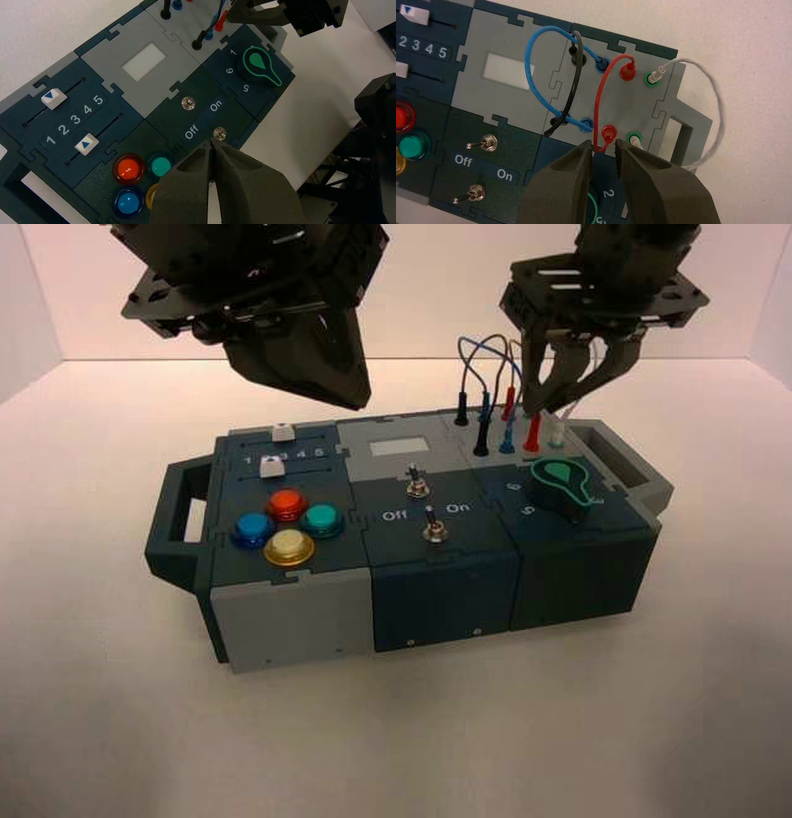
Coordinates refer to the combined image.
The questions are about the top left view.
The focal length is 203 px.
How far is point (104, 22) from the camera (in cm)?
32.6
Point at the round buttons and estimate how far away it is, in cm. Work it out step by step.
Location: (127, 168)
Edges: (113, 168), (145, 168)
Apparent span = 145 − 113 = 32 px
Physical span ≈ 3.2 cm
Distance from the camera = focal length × physical span / apparent span = 203 × 3.2 / 32 = 20.3 cm
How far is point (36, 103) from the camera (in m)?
0.204
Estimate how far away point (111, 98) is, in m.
0.225
